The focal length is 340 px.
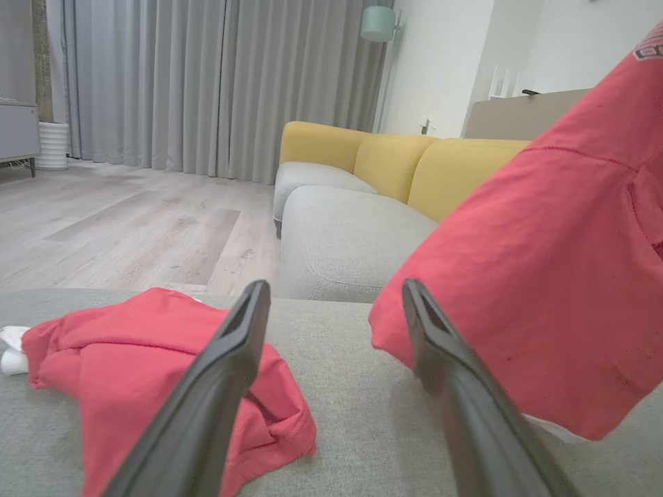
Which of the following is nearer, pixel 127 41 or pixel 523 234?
pixel 523 234

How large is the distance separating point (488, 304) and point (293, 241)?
2.412 feet

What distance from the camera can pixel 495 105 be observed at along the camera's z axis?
1.605 meters

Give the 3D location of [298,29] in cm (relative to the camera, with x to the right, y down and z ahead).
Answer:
(-30.6, -205.1, 320.6)

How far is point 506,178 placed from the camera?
0.732 ft

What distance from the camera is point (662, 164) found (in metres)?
0.190

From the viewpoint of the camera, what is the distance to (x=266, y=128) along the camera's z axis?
3.430m

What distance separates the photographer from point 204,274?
51.42 inches

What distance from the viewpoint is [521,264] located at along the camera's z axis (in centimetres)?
20.2

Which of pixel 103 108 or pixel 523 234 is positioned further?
pixel 103 108

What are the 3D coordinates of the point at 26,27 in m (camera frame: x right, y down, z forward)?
(-2.263, -1.645, 2.442)

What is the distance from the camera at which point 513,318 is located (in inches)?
8.35

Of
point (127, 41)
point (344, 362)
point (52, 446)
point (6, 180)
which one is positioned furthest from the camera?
point (127, 41)

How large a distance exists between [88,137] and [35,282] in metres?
2.763

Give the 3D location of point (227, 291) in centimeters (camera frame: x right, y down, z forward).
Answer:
(-37.1, 15.5, 120.1)

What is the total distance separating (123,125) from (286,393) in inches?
148.68

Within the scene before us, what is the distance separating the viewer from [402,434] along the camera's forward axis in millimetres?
243

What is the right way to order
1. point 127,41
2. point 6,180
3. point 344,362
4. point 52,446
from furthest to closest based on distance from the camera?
point 127,41 > point 6,180 > point 344,362 > point 52,446

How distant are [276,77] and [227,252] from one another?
2.404m

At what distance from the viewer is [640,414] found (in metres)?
0.304

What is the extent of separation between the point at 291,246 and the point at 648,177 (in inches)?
30.80

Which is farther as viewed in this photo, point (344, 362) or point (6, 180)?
point (6, 180)

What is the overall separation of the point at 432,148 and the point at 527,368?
1492 millimetres
